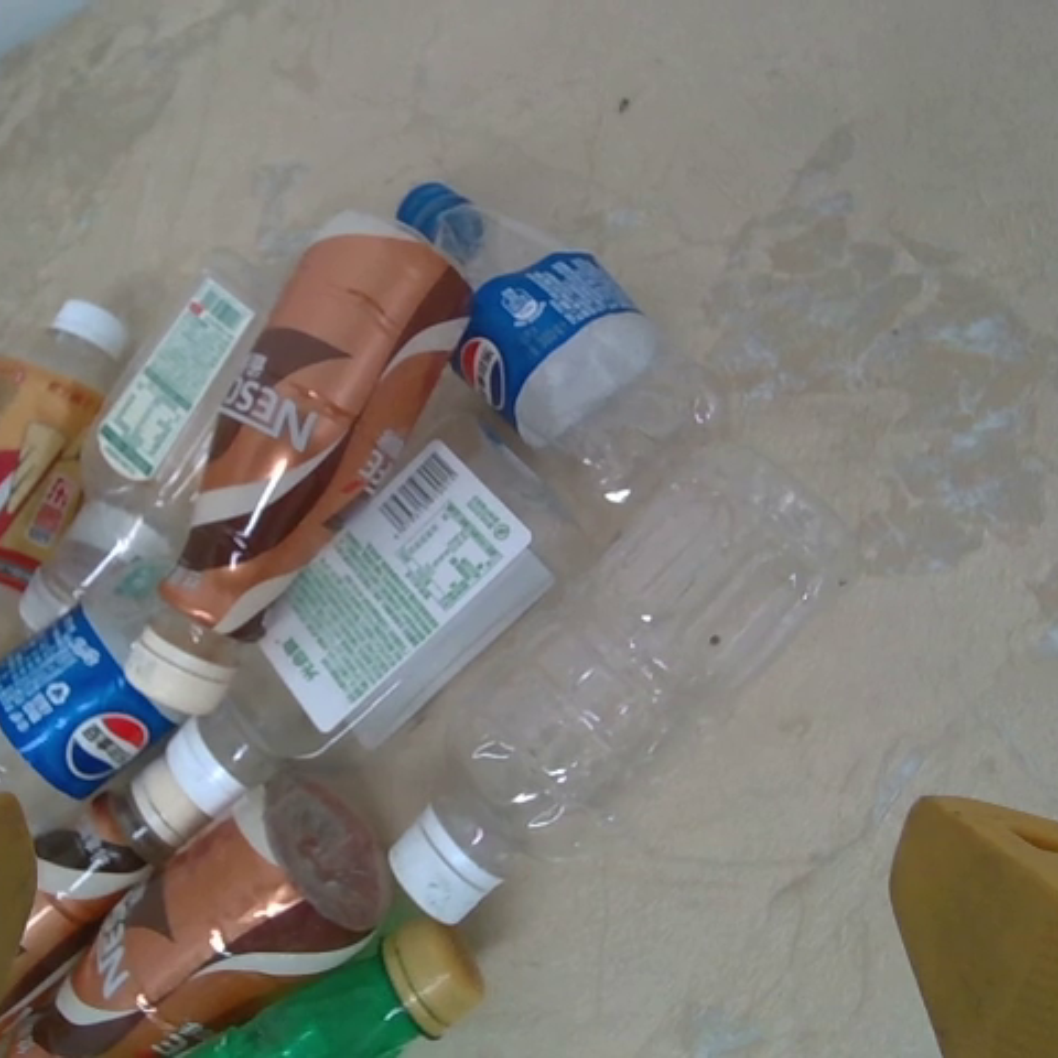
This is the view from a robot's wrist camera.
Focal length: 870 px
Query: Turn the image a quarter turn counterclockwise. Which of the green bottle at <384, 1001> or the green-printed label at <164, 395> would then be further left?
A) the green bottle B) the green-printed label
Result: B
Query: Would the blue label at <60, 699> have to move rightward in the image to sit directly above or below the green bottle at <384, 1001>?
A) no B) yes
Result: B
